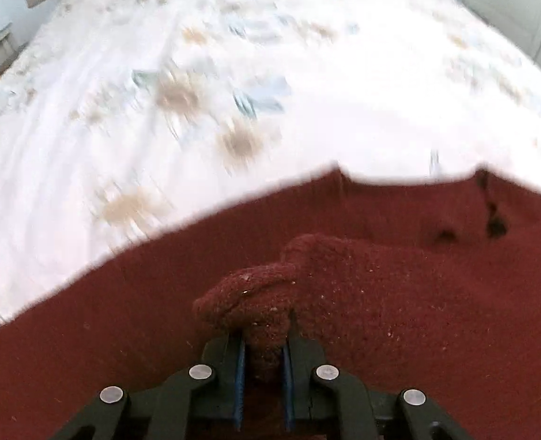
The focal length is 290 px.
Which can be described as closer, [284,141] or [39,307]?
[39,307]

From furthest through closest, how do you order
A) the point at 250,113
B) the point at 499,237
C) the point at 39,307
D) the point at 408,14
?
1. the point at 408,14
2. the point at 250,113
3. the point at 499,237
4. the point at 39,307

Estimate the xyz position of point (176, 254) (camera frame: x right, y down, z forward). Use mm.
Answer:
(-68, 25, 201)

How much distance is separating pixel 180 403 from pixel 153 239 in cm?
16.1

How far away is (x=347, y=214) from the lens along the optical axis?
0.718 ft

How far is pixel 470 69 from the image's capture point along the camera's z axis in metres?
0.40

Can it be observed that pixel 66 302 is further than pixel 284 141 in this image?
No

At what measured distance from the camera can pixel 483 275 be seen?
199 mm

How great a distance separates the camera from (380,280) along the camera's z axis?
0.19m

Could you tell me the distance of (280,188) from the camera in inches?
8.84

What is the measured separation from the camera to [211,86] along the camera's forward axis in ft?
1.09

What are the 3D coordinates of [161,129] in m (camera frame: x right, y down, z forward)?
(-0.119, -0.102, 0.293)

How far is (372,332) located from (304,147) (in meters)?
0.18

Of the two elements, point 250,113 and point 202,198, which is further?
point 250,113

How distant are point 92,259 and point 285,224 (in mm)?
165

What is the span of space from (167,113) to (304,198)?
0.20 meters

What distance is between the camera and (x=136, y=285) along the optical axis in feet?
0.62

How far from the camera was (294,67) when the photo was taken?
0.35 metres

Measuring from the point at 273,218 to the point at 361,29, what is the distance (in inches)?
18.54

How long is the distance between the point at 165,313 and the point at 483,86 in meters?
0.57

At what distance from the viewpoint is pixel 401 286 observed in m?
0.19

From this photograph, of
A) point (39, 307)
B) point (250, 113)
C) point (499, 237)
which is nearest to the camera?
point (39, 307)

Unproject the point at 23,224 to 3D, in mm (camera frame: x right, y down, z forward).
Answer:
(-268, -1, 232)
